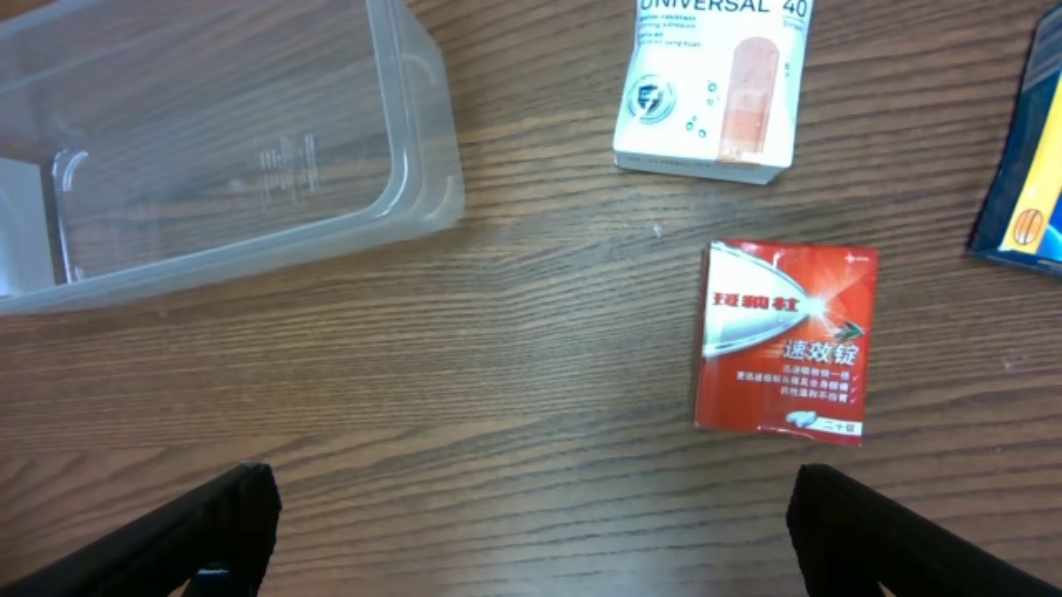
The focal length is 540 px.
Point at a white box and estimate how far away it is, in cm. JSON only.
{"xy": [706, 125], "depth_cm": 23.8}
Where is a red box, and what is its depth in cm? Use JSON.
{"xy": [787, 305], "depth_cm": 23.6}
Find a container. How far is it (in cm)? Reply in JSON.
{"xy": [226, 126], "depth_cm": 34.2}
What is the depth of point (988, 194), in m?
0.24
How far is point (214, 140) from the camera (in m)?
0.34
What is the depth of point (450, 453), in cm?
30.7
